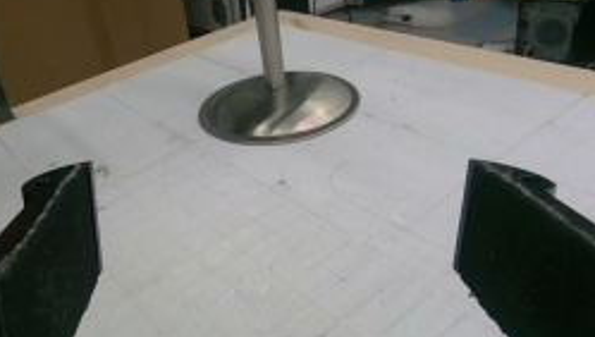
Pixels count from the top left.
Compute the depth of the point at <390, 144> in camera coordinates. Reply in plain English. Approximately 412 millimeters.
What is the distance between the camera and the point at <252, 240>? Reply in plain English. Depth: 327 millimeters.
For this image, determine the depth of the point at <522, 27>. Reply in plain English. Roughly 1702 millimeters.
